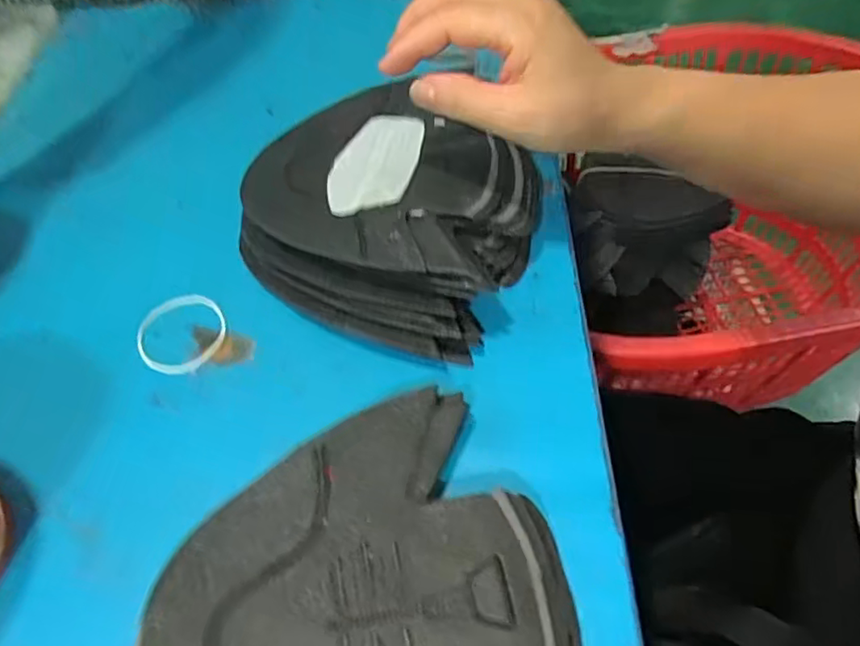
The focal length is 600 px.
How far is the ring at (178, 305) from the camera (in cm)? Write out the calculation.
Edges: (136, 334), (226, 334)
Actual size ≈ 5.5 cm
Size in the image = 226 - 136 = 90 px
Depth = focal length · actual size / size in the image = 600 · 5.5 / 90 = 36.7 cm
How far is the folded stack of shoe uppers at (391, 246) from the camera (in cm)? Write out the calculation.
Edges: (268, 144), (510, 286)
Actual size ≈ 17.7 cm
Size in the image = √((510 - 268)² + (286 - 144)²) = 281 px
Depth = focal length · actual size / size in the image = 600 · 17.7 / 281 = 37.8 cm
